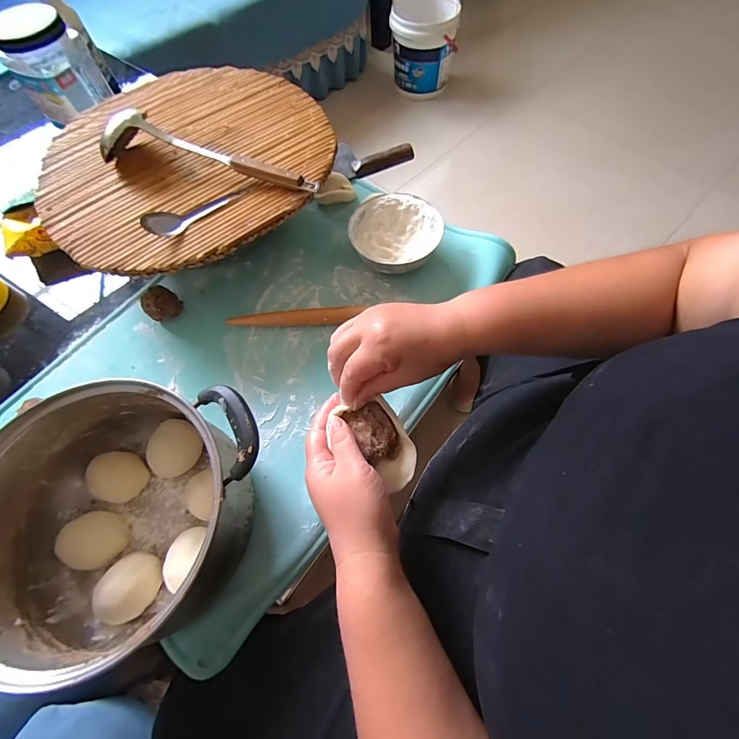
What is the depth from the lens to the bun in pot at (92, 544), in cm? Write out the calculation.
Edges: (55, 540), (129, 540)
True span across the view ≈ 8.7 cm
Span in the image = 129 - 55 = 74 px
Focal length ≈ 370 px
Depth = focal length * true span / span in the image = 370 * 8.7 / 74 = 43.5 cm
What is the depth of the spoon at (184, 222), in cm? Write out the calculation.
Edges: (140, 218), (246, 194)
True span across the view ≈ 14.5 cm
Span in the image = sqrt((246 - 140)^2 + (218 - 194)^2) = 109 px
Depth = focal length * true span / span in the image = 370 * 14.5 / 109 = 49.2 cm
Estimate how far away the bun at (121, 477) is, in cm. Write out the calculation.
Edges: (85, 477), (150, 477)
True span across the view ≈ 8.1 cm
Span in the image = 150 - 85 = 65 px
Depth = focal length * true span / span in the image = 370 * 8.1 / 65 = 46.1 cm
